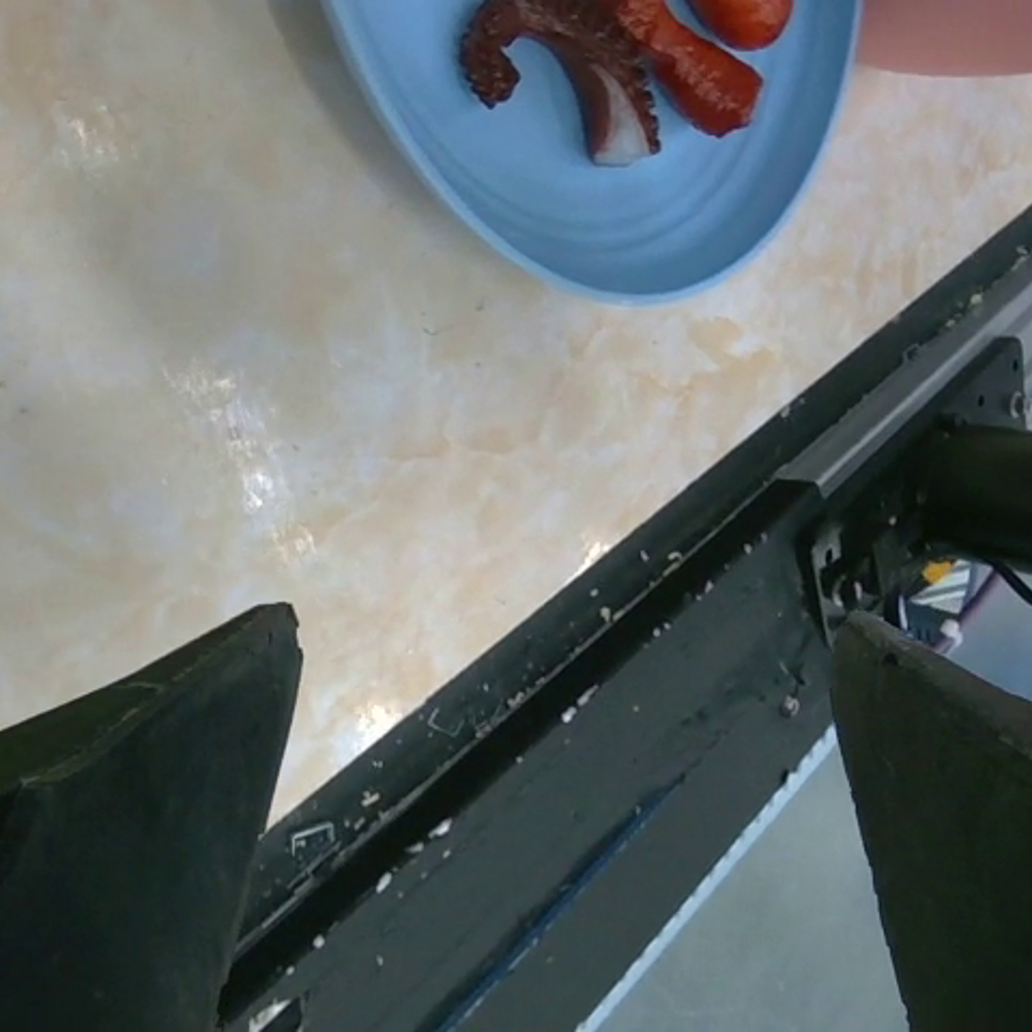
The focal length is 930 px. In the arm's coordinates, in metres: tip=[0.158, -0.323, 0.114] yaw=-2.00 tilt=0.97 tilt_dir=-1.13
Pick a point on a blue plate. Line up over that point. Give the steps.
Blue plate: pixel (637, 231)
Spot straight below the gripper: (268, 540)
Offset right in the picture ≈ 0.113 m
Offset up in the picture ≈ 0.079 m
Picture right, in the arm's axes = (cos(yaw), sin(yaw)) = (cos(-2.00), sin(-2.00)) = (-0.416, -0.909)
Picture up, in the arm's axes = (-sin(yaw), cos(yaw)) = (0.909, -0.416)
Move = offset right × picture right + offset up × picture up = 0.113 × (-0.416, -0.909) + 0.079 × (0.909, -0.416) = (0.025, -0.136) m
New position = tip + move = (0.158, -0.323) + (0.025, -0.136) = (0.183, -0.459) m
Distance to move = √(0.025² + (-0.136)²) = 0.138 m
Lined up to begin with (within 0.02 m)? 0.138 ≥ 0.02, so no
